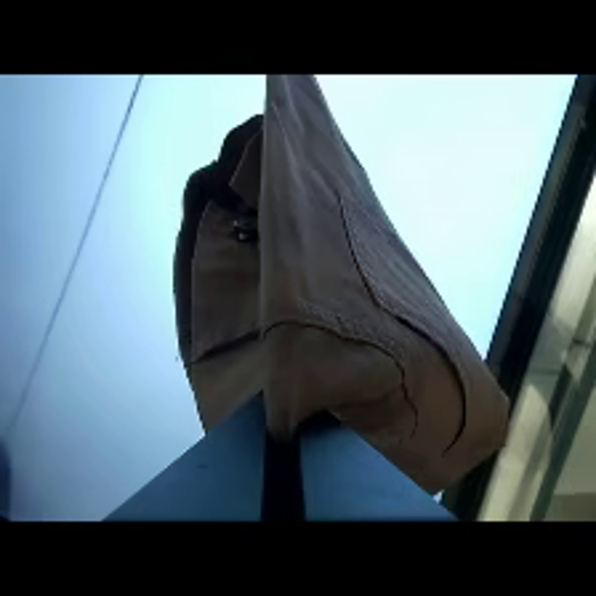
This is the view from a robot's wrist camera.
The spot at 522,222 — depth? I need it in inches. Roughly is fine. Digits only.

17

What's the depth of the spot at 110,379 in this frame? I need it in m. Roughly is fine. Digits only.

0.54

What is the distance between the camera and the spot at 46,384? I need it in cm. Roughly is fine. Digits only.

56

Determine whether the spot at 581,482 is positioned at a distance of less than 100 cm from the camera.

Yes.

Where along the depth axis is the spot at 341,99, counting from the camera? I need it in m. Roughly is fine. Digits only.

0.43

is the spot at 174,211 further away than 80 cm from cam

No.

